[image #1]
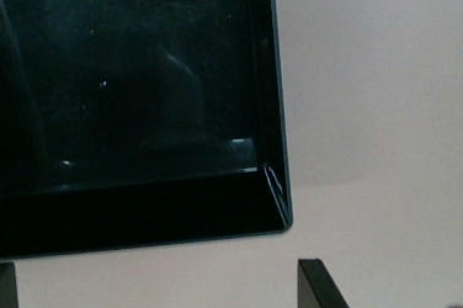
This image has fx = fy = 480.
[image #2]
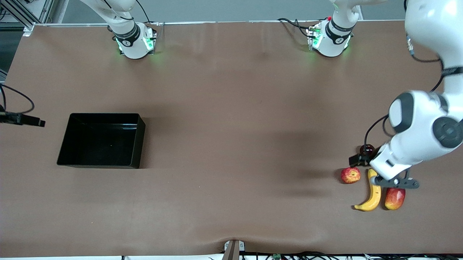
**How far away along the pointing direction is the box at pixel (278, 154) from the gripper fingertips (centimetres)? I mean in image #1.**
24.9 cm.

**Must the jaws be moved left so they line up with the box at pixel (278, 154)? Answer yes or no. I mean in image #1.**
No.

